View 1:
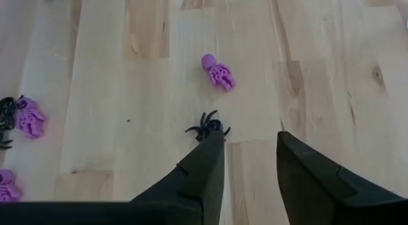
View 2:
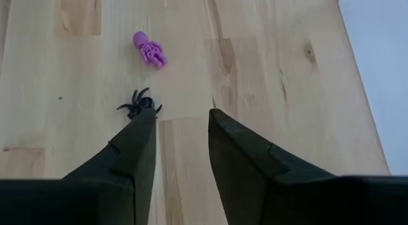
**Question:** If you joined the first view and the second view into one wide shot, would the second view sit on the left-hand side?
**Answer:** No

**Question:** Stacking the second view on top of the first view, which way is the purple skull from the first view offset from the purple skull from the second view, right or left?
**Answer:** Right

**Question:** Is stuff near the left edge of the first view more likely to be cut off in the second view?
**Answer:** Yes

